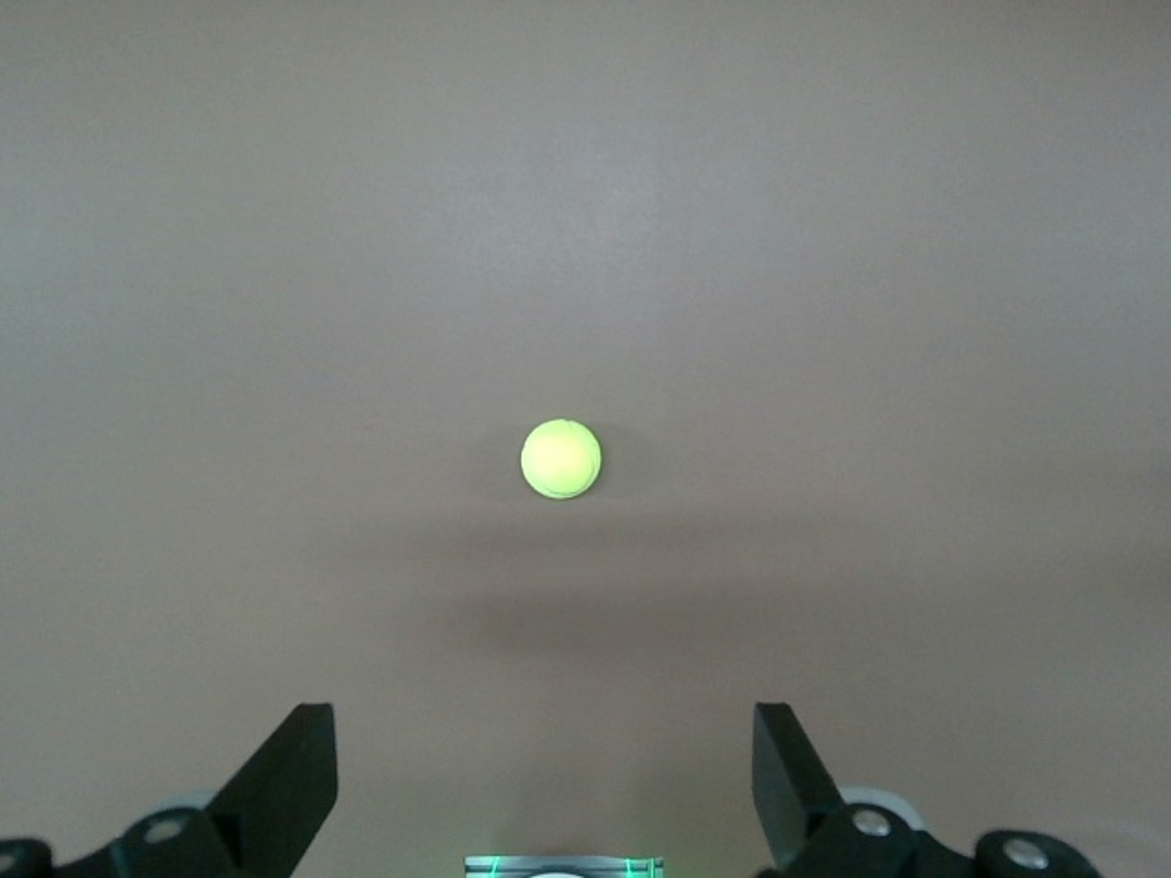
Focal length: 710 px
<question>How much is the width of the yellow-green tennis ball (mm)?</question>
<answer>It's about 64mm across.</answer>
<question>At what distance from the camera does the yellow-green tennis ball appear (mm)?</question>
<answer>It's roughly 570mm from the lens.</answer>
